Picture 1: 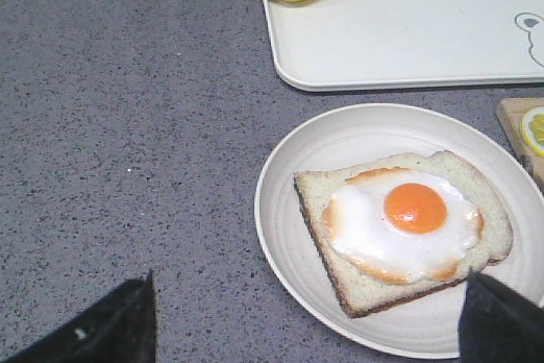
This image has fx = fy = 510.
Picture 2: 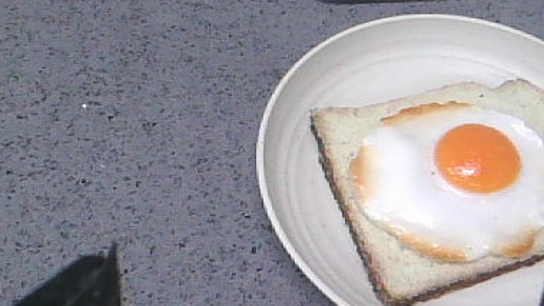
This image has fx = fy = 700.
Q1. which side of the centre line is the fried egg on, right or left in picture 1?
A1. right

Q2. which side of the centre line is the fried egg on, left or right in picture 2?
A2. right

